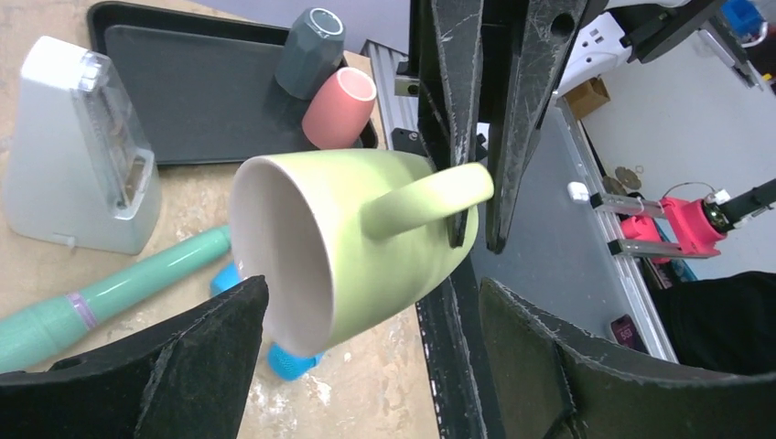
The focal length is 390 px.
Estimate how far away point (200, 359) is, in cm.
9.5
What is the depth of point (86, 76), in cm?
24.9
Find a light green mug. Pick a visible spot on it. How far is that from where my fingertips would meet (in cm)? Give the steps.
Where the fingertips would meet: pixel (372, 287), depth ≈ 14.8 cm
Light green mug: pixel (340, 210), depth ≈ 12.9 cm
Ahead = object depth − fingertip depth = 12.9 − 14.8 = -1.9 cm
Right of the fingertips ≈ -0.9 cm
Down from the fingertips ≈ -2.8 cm
Straight-line distance = √(ahead² + right² + down²) = √((-1.9)² + (-0.9)² + (-2.8)²) = 3.5 cm
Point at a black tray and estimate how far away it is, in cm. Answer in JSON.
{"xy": [195, 61], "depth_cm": 52.9}
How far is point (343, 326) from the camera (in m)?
0.14
